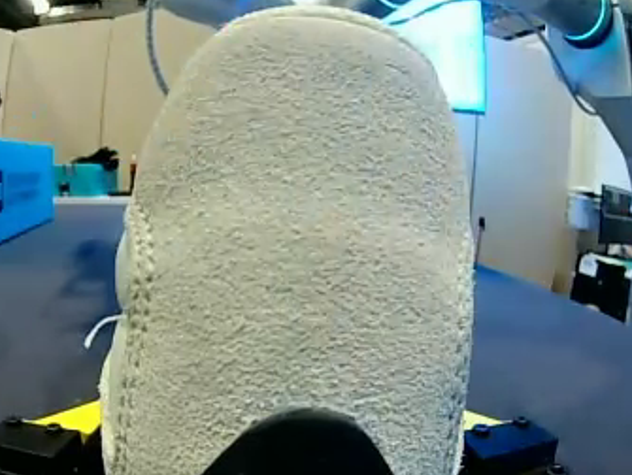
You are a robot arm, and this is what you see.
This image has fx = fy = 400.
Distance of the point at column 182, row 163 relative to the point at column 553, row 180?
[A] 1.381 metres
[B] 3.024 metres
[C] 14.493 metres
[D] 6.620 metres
B
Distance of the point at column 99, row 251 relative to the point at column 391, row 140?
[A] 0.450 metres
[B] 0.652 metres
A
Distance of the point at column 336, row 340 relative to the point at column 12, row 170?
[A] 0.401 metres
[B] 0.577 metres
B
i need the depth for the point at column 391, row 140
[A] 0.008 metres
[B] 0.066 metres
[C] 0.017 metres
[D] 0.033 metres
B
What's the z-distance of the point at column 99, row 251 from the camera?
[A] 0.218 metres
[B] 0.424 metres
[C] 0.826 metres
B
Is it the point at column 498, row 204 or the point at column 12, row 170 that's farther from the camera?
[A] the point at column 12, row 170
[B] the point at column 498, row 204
B
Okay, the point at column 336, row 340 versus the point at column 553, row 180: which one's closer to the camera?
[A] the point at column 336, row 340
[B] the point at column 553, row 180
A
